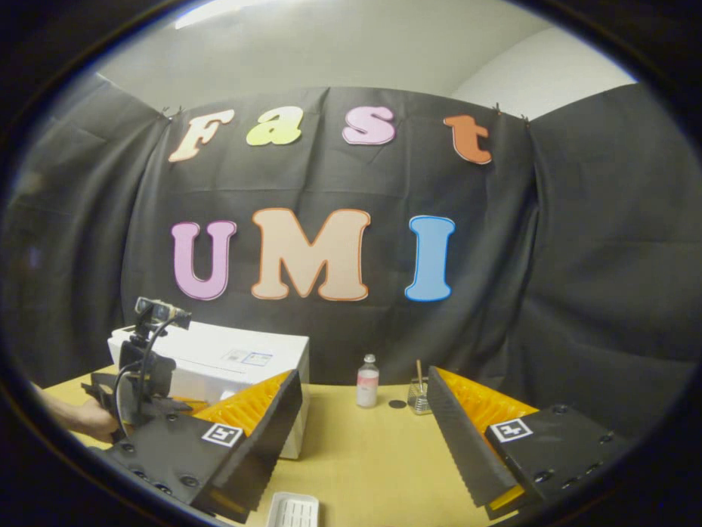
closer one? the spot at pixel (425, 237) / the spot at pixel (166, 345) Answer: The spot at pixel (166, 345)
Does the spot at pixel (542, 387) lie farther from the camera than the spot at pixel (394, 445)? (Y/N) Answer: Y
camera to the spot at pixel (430, 146) distance pls
[centimeters] Roughly is fine. Answer: 73 cm
Find the depth of the spot at pixel (344, 206). [centimeters] Roughly is fine. Answer: 74 cm
